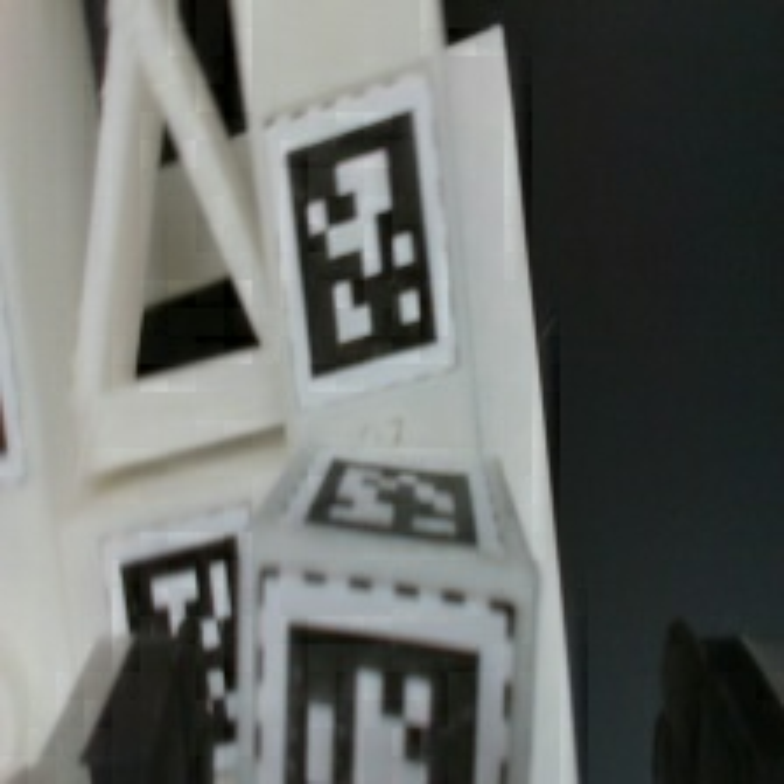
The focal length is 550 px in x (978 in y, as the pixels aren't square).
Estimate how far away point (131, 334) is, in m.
0.113
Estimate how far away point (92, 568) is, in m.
0.098
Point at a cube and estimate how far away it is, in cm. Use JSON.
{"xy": [393, 607], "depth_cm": 6.2}
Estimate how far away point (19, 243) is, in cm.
9.6
